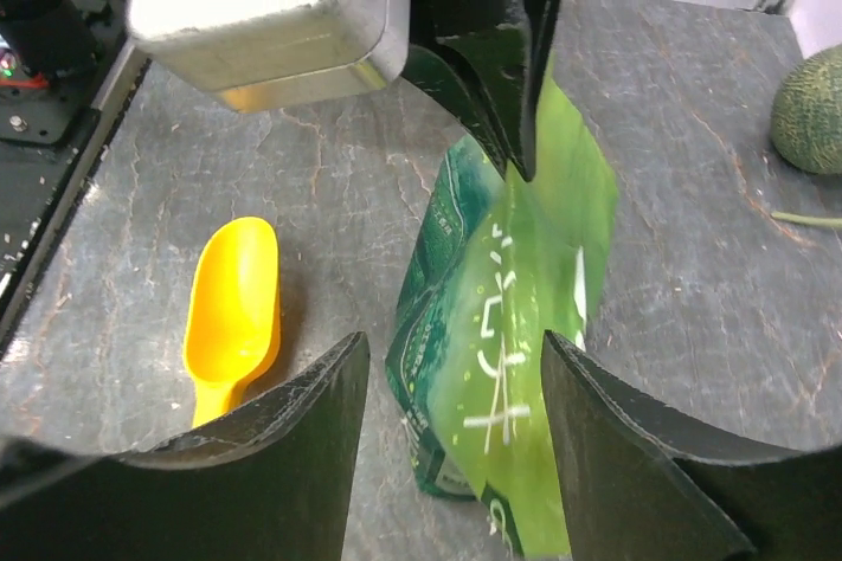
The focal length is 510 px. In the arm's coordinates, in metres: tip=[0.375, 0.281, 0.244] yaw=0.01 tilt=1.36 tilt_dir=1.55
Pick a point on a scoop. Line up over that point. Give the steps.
Scoop: at (235, 313)
Spot straight below the gripper: (426, 414)
Error right in the picture: about -0.127 m
Error up in the picture: about 0.094 m
Picture right, in the arm's axes = (cos(yaw), sin(yaw)) = (cos(0.01), sin(0.01)) = (1.000, 0.010)
Picture up, in the arm's axes = (-sin(yaw), cos(yaw)) = (-0.010, 1.000)
Move = error right * picture right + error up * picture up = -0.127 * (1.000, 0.010) + 0.094 * (-0.010, 1.000) = (-0.128, 0.093) m
New position = tip + move = (0.375, 0.281) + (-0.128, 0.093) = (0.247, 0.374) m
Distance to move = sqrt((-0.128)^2 + 0.093^2) = 0.158 m
Lined up before the move (within 0.02 m)? 0.158 >= 0.02, so no
